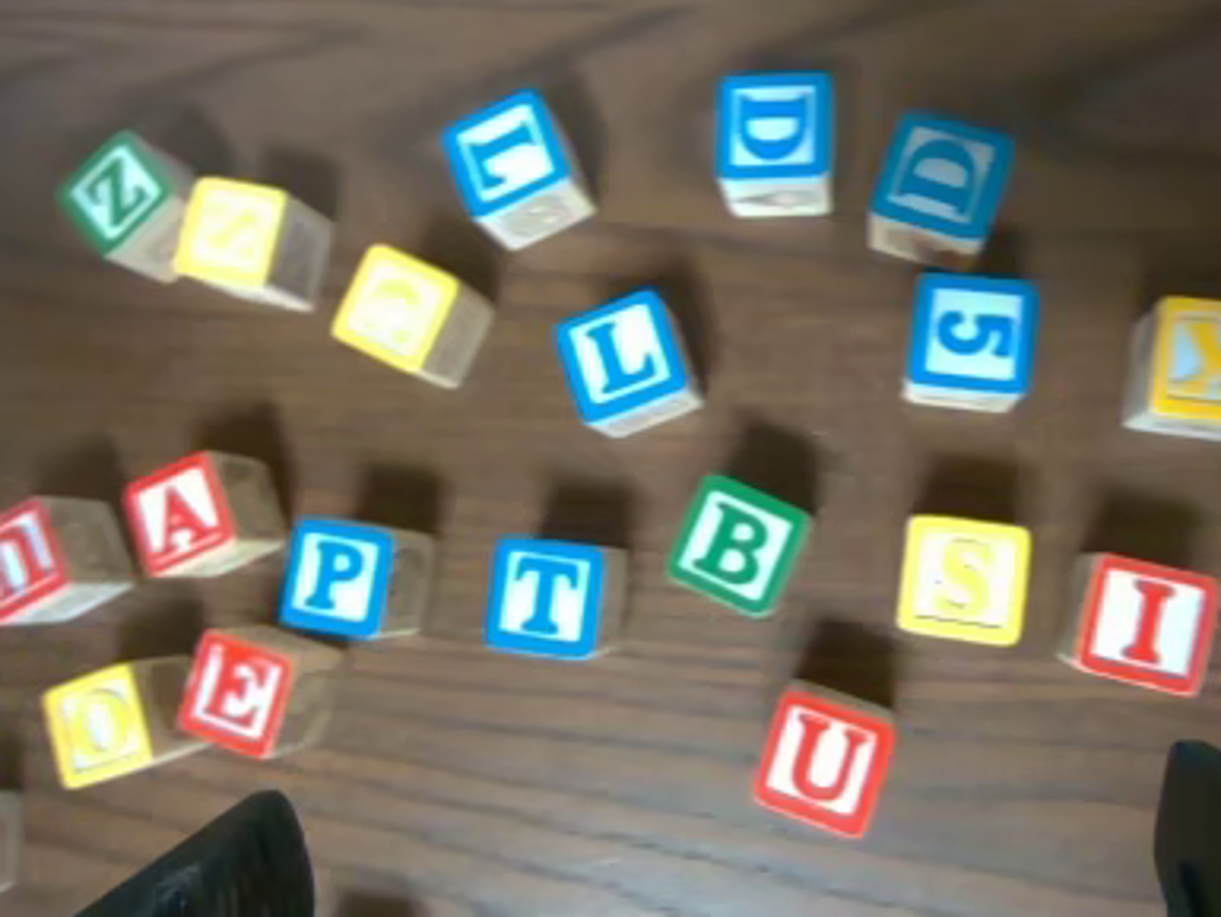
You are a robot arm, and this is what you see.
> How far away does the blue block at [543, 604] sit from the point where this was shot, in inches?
Estimated at 11 in.
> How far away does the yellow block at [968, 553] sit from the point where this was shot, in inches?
Estimated at 10 in.
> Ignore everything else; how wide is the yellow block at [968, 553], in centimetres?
Around 3 cm, I'd say.
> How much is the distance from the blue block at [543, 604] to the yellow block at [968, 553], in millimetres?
Roughly 113 mm in a straight line.
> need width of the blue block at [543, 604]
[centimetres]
It measures about 3 cm.
